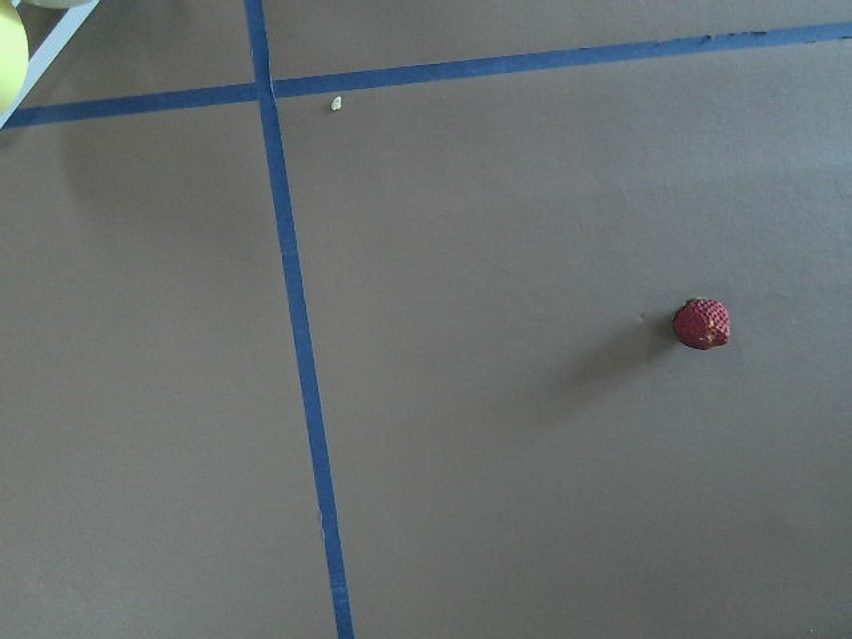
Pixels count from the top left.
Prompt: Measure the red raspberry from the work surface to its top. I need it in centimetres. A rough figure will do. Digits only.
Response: 3

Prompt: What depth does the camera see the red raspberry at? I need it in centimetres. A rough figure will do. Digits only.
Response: 35

